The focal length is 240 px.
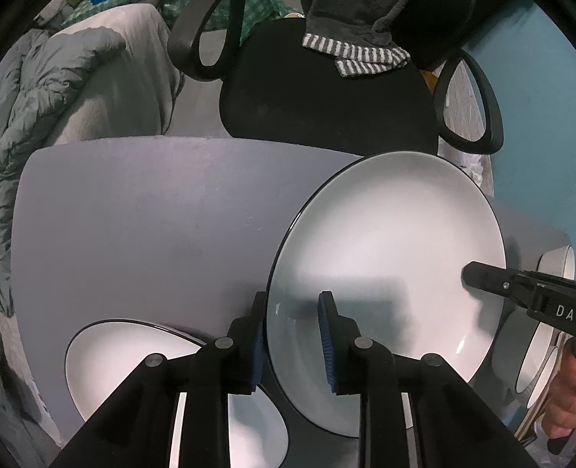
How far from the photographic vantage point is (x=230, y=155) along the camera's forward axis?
15.0 cm

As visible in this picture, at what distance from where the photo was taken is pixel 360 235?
0.13 metres

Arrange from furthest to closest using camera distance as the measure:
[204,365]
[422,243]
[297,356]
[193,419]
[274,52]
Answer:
1. [274,52]
2. [422,243]
3. [297,356]
4. [204,365]
5. [193,419]

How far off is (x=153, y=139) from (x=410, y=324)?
226mm

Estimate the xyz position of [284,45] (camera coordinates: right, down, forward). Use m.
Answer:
(-0.010, -0.413, 0.392)

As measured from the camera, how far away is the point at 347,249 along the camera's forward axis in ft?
0.42

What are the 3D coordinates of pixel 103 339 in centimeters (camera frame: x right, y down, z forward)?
(-12.3, 6.9, 10.8)

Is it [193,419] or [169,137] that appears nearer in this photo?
[193,419]

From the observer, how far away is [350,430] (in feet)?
0.32

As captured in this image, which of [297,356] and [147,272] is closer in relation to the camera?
[297,356]

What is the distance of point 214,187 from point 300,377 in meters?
0.13

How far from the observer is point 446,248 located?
13.8cm

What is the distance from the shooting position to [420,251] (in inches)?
5.45

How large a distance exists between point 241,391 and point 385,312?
0.11 m

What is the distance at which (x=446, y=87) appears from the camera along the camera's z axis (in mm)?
401

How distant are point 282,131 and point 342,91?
0.531 ft

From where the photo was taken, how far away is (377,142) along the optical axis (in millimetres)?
410

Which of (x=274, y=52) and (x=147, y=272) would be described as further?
(x=274, y=52)

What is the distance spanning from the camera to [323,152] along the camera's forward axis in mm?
158

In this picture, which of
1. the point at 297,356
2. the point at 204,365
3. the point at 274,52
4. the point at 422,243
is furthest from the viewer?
the point at 274,52

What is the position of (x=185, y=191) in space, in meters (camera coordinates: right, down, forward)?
(-0.068, -0.029, 0.145)

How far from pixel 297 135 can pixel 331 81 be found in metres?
0.15
